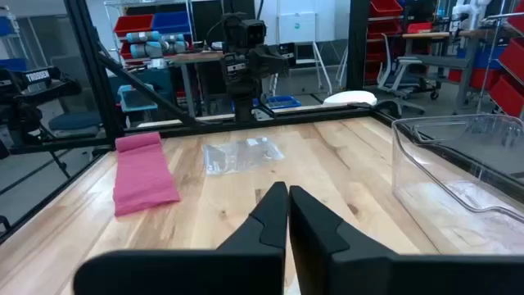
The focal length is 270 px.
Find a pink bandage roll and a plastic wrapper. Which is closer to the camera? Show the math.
Pink bandage roll: at (144, 189), depth ≈ 46.0 cm
Plastic wrapper: at (235, 156), depth ≈ 56.9 cm
Comparison: 46.0 < 56.9
Closer to the camera: pink bandage roll
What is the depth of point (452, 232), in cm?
30.6
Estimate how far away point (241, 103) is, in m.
0.72
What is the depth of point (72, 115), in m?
2.71
